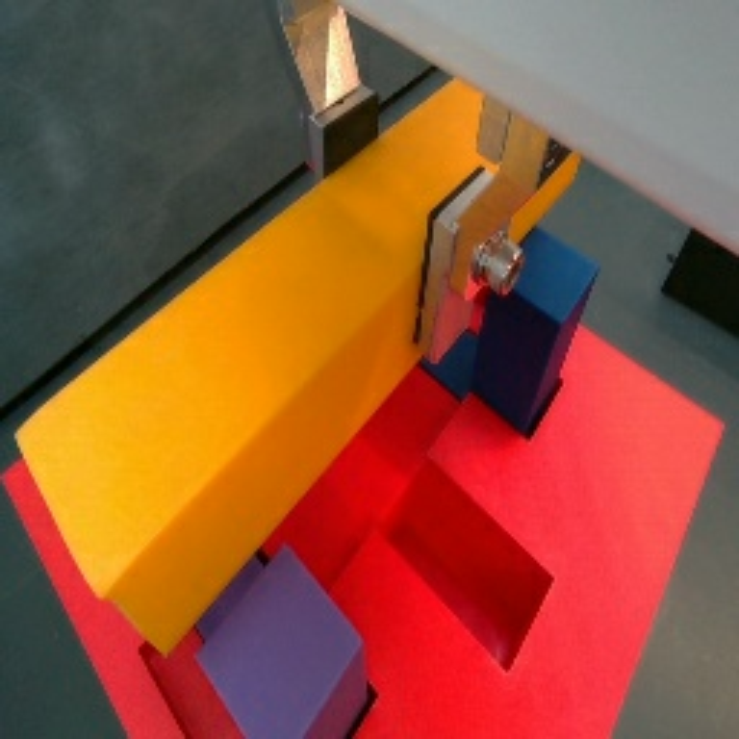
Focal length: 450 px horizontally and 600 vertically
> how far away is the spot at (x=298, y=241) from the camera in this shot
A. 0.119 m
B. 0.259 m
A. 0.119 m
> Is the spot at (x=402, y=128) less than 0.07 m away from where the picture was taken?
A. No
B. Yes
A. No
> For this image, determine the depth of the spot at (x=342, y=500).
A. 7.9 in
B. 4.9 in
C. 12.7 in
A. 7.9 in
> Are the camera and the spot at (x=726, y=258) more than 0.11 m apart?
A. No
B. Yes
B. Yes
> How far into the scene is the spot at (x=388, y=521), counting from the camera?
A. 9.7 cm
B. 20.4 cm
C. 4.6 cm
B. 20.4 cm
